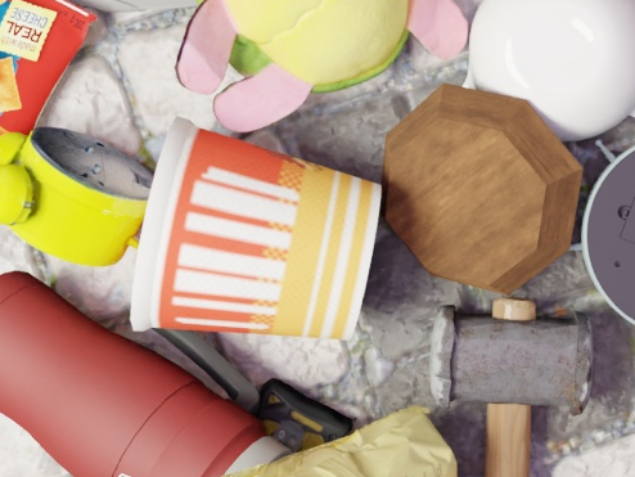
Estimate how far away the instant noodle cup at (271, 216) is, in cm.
68.5
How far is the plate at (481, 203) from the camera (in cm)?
70.0
